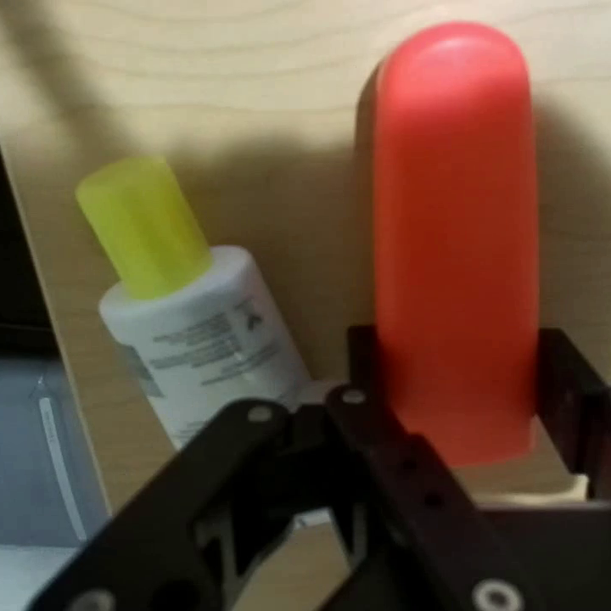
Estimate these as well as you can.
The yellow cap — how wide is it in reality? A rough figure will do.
The yellow cap: about 0.02 m.
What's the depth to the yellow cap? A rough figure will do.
I'd say 0.14 m.
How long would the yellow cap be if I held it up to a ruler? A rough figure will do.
Around 0.03 m, longest side.
